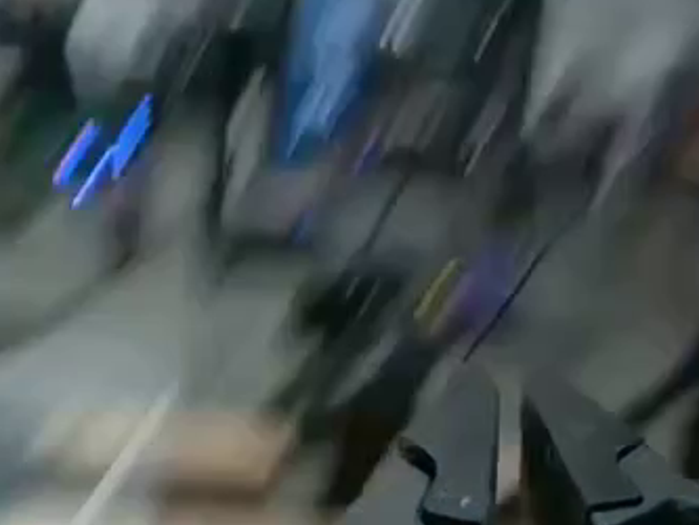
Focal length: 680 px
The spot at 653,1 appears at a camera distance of 7.2 feet.
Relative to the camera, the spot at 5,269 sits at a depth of 9.8 feet.
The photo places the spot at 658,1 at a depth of 7.2 feet.
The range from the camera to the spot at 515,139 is 7.9 feet.
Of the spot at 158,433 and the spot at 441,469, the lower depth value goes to the spot at 441,469.
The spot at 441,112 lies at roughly 8.1 feet from the camera.
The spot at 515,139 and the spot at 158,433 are 6.1 feet apart.
